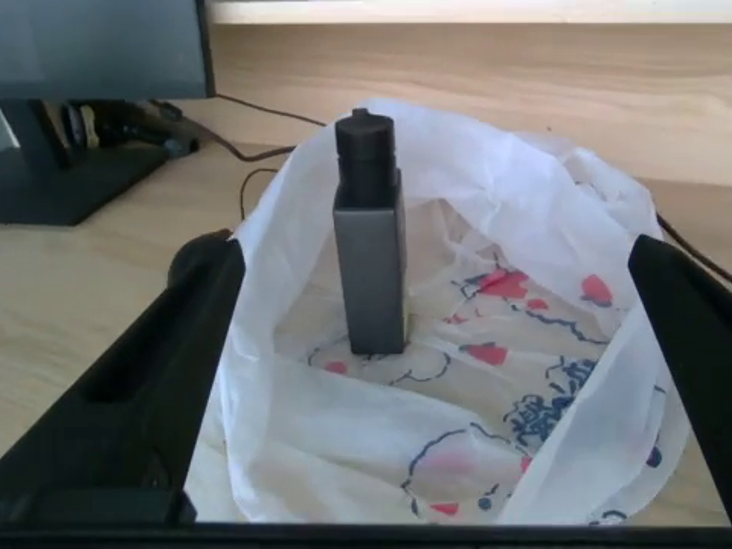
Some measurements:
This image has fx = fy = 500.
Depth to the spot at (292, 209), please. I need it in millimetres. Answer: around 322 mm
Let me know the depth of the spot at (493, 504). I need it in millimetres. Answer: around 216 mm
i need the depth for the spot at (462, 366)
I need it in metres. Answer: around 0.300 m
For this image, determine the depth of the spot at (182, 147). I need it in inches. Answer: around 25.7 in
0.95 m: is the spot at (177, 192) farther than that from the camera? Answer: no
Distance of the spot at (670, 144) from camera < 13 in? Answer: no
